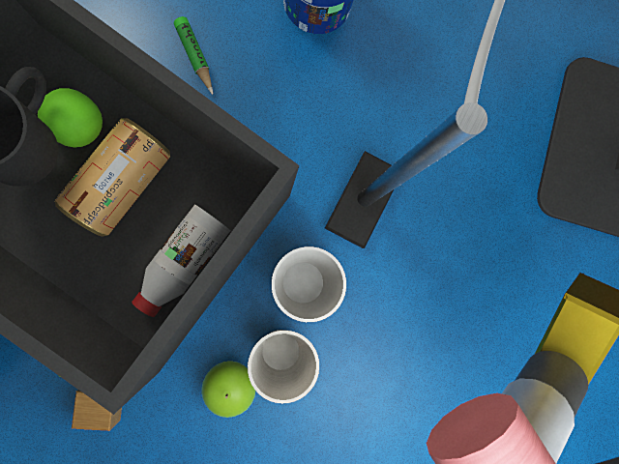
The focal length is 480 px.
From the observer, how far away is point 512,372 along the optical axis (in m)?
0.604

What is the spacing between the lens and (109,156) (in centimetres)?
51.5

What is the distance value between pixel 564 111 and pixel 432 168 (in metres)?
0.190

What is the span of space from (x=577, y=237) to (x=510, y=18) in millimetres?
302

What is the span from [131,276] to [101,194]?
10.9 centimetres

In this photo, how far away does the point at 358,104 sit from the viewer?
2.019ft

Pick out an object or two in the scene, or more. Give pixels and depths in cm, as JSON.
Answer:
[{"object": "can", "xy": [112, 178], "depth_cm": 51.4}, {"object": "cup", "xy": [283, 366], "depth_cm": 57.5}, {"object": "mug", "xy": [35, 136], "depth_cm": 44.8}, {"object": "bottle", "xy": [180, 260], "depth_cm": 52.7}]

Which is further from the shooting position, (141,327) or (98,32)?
(141,327)

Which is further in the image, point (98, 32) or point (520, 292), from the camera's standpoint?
point (520, 292)

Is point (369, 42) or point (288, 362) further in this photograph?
point (369, 42)

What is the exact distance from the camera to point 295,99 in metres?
0.609

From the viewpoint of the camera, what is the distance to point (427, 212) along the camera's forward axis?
61.1 cm

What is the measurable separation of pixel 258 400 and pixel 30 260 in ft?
1.022

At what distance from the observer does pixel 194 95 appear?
0.426m

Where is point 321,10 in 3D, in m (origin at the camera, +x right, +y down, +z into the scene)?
(0.014, -0.255, 0.557)

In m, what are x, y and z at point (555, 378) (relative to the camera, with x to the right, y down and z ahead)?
(0.180, 0.107, 0.355)

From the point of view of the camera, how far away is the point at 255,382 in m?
0.483

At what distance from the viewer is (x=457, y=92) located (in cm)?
62.9
